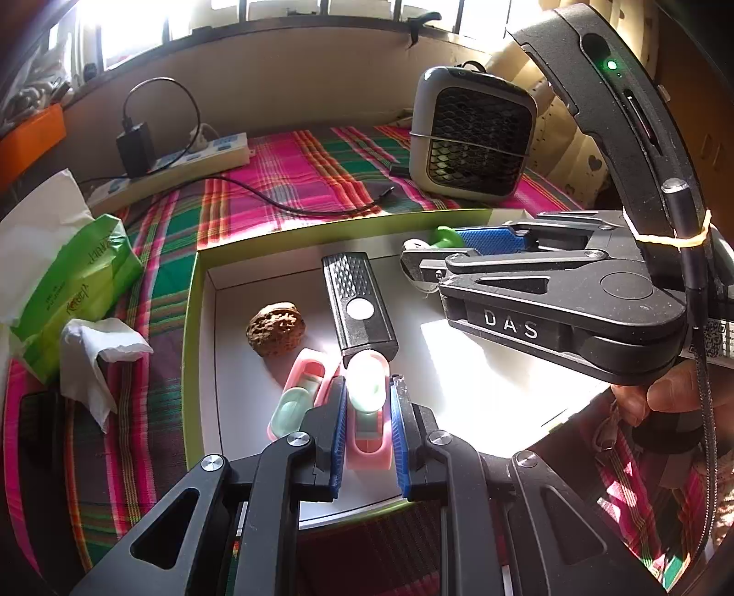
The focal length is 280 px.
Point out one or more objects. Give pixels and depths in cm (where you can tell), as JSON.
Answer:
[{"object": "crumpled tissue", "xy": [101, 350]}, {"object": "wrinkled brown walnut", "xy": [276, 329], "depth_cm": 12.5}, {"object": "pink clip", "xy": [299, 395], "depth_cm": 10.8}, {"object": "shallow tray", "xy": [193, 322], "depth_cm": 11.7}, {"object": "green tissue pack", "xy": [78, 297]}]

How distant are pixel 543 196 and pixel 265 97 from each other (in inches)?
18.31

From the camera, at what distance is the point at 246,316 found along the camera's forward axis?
155 millimetres

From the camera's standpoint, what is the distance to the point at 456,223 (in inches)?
7.26

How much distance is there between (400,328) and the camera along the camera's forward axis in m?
0.16

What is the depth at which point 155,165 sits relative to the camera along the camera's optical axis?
0.844ft

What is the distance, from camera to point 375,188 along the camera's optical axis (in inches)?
9.96

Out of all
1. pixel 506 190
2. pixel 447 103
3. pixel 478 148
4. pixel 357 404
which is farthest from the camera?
pixel 506 190

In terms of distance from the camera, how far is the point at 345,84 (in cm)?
38.4

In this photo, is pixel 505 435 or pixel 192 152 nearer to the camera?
pixel 505 435

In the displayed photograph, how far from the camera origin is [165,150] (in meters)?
0.34

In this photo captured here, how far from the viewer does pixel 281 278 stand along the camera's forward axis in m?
0.17

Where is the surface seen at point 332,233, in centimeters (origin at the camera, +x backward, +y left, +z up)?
(-16.2, 2.0, 4.6)

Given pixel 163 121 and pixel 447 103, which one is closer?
pixel 447 103

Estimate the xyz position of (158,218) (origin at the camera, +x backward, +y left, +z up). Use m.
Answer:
(-0.221, 0.213, 0.096)

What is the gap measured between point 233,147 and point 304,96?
216 millimetres

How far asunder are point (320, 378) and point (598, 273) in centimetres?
11.1

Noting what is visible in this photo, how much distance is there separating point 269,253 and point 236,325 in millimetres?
47
